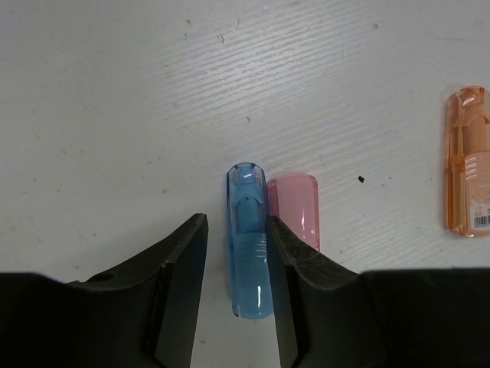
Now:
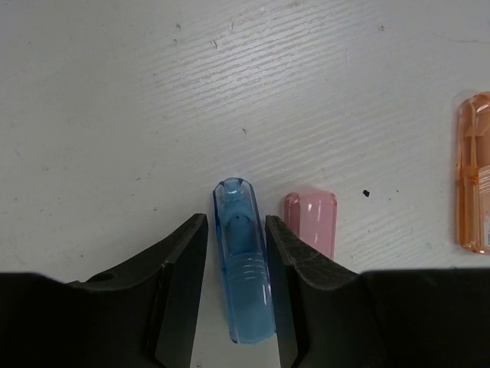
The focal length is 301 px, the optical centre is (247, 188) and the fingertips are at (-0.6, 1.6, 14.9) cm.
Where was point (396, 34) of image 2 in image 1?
[389, 32]
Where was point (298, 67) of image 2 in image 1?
[299, 60]
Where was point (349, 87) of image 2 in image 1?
[345, 80]
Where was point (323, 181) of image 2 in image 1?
[321, 167]
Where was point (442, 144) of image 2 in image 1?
[432, 134]
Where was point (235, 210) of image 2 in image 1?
[245, 192]
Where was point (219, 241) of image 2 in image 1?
[228, 219]
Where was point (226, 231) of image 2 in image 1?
[236, 211]
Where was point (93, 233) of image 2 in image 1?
[106, 213]
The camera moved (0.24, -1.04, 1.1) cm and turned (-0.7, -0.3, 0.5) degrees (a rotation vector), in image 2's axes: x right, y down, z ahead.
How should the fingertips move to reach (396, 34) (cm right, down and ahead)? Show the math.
Match in image 1: (389, 32)
Lens distortion: small
With the camera's turn undone = (389, 32) rotated by (0.7, 0.3, -0.5) degrees = (390, 26)
Disparity in y = 26 - 34 = -8 px, too small to triangulate
Depth by eye ≈ 15.0 cm
Right of the camera = (x - centre x) · depth / focal length = (396 - 247) · 15.0 / 301 = 7.4 cm
Down from the camera = (y - centre y) · depth / focal length = (34 - 188) · 15.0 / 301 = -7.7 cm
From the fingertips = (right, down, depth) - fingertips = (7.4, -7.7, 15.0) - (-0.6, 1.6, 14.9) = (8.0, -9.3, 0.1) cm
Between the fingers? no
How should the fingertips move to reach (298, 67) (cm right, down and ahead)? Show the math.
Match in image 1: (299, 60)
Lens distortion: small
With the camera's turn undone = (299, 60) rotated by (0.7, 0.3, -0.5) degrees = (300, 55)
Disparity in y = 55 - 67 = -12 px
Pixels from centre = 55 - 188 = -133 px
Depth = (focal length · move down - pixels from centre · move ahead) / disparity = (301 · (-1.04) - (-133) · 1.1) / (-12) = (-313.04 - (-146.3)) / (-12) = -166.74 / (-12) = 13.9 cm
Right of the camera = (x - centre x) · depth / focal length = (298 - 247) · 13.9 / 301 = 2.4 cm
Down from the camera = (y - centre y) · depth / focal length = (67 - 188) · 13.9 / 301 = -5.6 cm
From the fingertips = (right, down, depth) - fingertips = (2.4, -5.6, 13.9) - (-0.6, 1.6, 14.9) = (3.0, -7.2, -1.0) cm
Between the fingers? no
